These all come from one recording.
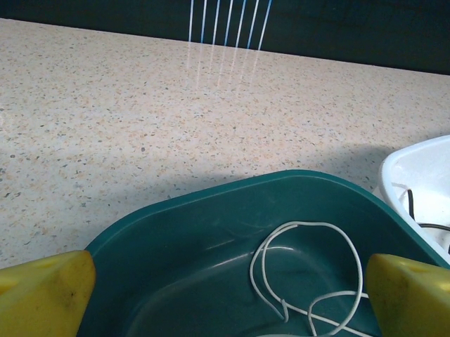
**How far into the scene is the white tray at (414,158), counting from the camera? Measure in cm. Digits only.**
20.4

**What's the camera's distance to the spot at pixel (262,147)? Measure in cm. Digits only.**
26.7

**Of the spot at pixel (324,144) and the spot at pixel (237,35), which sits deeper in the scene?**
spot at pixel (237,35)

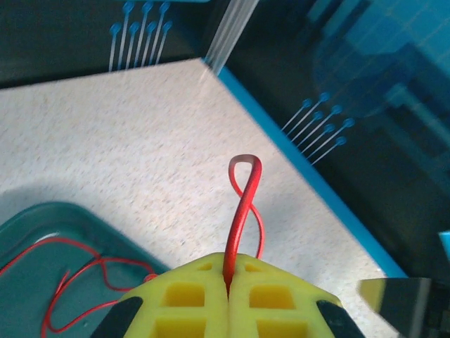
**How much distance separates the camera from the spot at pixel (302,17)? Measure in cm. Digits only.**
54.1

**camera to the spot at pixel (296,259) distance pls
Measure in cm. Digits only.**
47.8

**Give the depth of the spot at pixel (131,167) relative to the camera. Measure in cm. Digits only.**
43.5

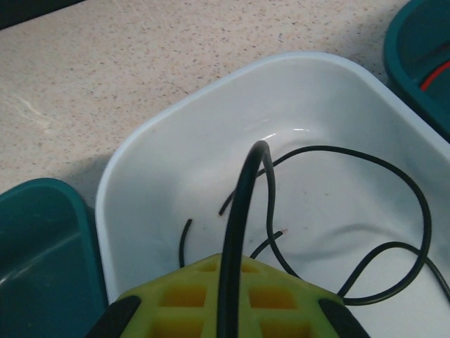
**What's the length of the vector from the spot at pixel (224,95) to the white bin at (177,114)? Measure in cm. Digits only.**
3.2

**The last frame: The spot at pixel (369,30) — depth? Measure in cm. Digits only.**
22.9

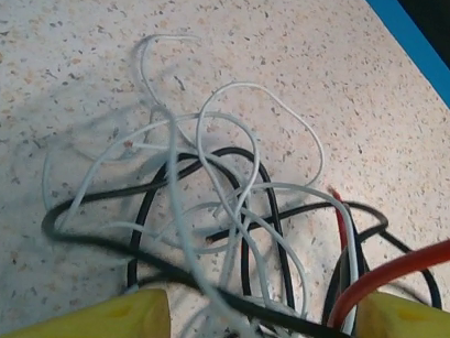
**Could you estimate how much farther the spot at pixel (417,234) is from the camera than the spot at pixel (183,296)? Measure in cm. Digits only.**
9.1

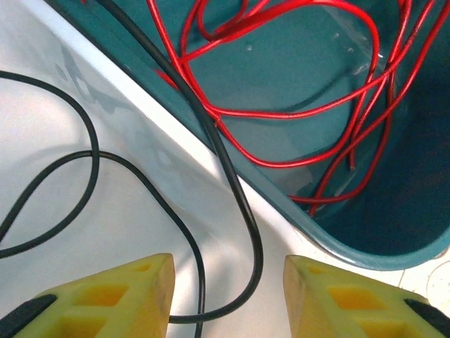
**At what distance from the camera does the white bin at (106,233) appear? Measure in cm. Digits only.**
13.5

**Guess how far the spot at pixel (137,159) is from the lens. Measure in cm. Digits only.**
13.7

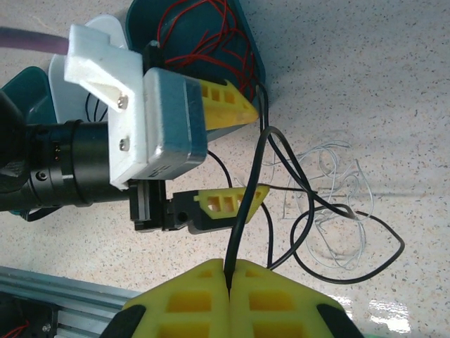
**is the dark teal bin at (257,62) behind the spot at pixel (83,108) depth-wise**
Nope

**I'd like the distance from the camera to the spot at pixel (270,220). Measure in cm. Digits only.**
35.9

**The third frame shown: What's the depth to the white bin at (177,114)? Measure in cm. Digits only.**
16.7

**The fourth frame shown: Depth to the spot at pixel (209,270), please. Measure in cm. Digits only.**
17.4

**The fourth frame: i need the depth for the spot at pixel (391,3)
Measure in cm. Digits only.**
36.7

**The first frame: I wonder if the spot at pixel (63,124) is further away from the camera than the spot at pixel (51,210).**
Yep

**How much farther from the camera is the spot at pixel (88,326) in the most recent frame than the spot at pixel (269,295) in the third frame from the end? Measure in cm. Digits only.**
28.3

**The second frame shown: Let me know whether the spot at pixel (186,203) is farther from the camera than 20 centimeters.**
Yep

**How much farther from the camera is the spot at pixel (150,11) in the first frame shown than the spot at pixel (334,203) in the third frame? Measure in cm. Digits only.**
21.0

